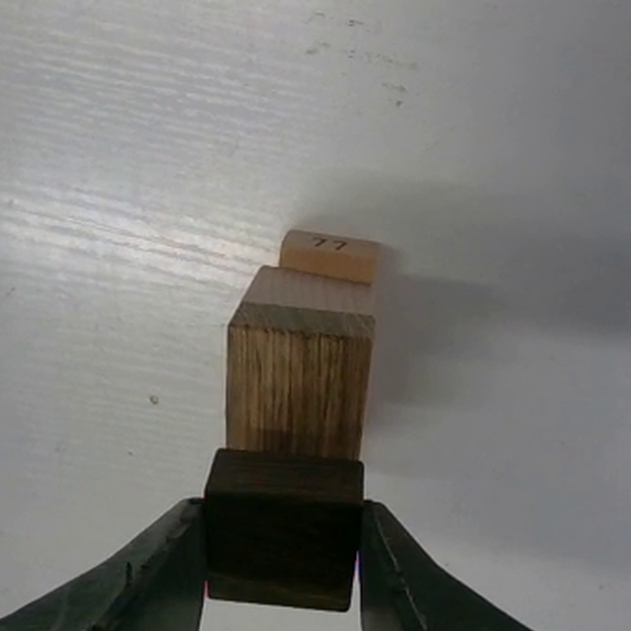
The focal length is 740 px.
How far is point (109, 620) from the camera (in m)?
0.09
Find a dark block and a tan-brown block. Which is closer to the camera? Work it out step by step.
Dark block: pixel (282, 514), depth ≈ 14.0 cm
Tan-brown block: pixel (307, 252), depth ≈ 18.5 cm
Compare the depths: 14.0 < 18.5
Answer: dark block
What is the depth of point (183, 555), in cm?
12.4
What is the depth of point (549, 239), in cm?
18.8
